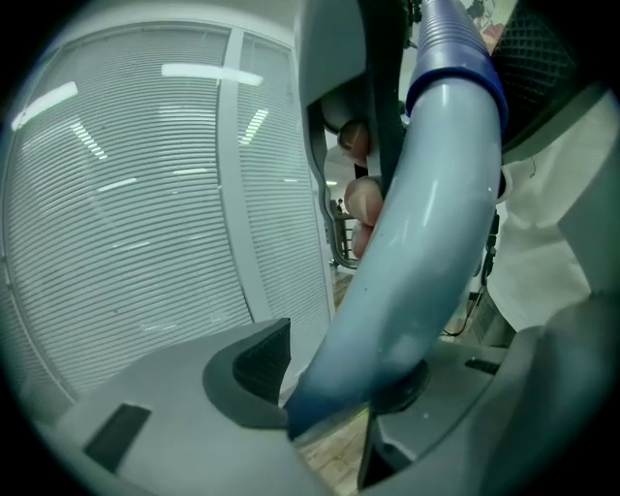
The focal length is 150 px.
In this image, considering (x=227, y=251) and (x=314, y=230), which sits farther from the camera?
(x=314, y=230)

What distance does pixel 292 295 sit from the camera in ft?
2.526

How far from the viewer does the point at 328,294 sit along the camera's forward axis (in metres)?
0.957

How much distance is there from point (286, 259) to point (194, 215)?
1.491 feet

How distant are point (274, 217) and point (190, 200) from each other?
36.6 centimetres

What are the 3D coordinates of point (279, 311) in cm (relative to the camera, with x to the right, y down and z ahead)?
(-18.6, 34.1, 72.2)

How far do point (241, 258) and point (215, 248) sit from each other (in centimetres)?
11.5

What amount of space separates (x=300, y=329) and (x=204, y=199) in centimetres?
84.7

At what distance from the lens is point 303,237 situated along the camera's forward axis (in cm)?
79.9

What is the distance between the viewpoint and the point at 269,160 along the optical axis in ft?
2.069

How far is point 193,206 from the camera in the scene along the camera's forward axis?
447 mm

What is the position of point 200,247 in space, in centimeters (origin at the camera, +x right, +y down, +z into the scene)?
(-44.0, 0.3, 47.7)

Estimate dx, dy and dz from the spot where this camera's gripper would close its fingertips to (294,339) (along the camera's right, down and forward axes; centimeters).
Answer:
(-13.3, 50.6, 67.9)

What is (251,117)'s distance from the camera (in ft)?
1.755

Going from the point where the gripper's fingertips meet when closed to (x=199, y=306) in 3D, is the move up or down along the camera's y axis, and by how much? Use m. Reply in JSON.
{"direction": "down", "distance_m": 0.188}

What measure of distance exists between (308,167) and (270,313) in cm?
83.1

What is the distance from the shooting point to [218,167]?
48.8 centimetres

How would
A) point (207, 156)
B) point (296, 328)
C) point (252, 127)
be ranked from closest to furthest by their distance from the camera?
point (207, 156), point (252, 127), point (296, 328)

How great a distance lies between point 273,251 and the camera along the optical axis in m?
0.685

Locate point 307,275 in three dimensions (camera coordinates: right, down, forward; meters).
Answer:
(-0.042, 0.167, 0.832)

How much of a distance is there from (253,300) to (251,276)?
0.119 m

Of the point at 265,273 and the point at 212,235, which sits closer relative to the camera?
the point at 212,235

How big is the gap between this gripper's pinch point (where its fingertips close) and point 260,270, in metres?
0.597

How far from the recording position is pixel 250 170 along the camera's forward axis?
1.895 feet

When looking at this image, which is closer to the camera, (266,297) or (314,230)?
(266,297)

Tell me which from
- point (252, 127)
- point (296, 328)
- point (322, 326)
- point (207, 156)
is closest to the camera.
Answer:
point (207, 156)
